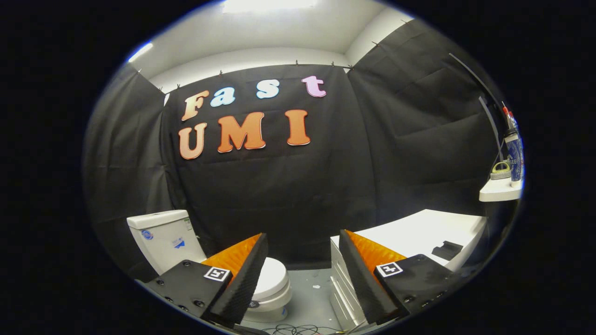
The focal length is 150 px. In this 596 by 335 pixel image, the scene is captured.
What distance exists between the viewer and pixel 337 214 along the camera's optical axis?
121.8 cm

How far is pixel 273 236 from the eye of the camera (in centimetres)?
120.4

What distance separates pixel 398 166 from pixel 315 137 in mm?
727

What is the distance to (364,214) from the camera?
1.20 meters

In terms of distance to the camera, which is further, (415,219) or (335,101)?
(335,101)

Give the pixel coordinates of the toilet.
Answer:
(274, 284)

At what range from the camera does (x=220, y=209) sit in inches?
46.90

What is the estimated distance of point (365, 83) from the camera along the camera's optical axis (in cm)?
113.7

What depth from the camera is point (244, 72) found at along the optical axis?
47.30 inches

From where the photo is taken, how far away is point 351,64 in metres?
1.30

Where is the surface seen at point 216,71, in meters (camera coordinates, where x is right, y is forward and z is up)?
(-1.052, 1.186, 1.380)

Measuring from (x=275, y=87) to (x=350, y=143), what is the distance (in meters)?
0.93

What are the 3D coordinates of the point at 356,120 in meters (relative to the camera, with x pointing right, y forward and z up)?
(0.495, 1.230, 0.514)

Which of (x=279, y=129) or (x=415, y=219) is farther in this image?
(x=279, y=129)

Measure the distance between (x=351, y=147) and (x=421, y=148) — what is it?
1.979 feet

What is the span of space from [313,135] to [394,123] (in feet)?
2.24

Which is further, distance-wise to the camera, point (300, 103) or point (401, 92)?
point (300, 103)

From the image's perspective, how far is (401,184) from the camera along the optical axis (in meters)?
0.96
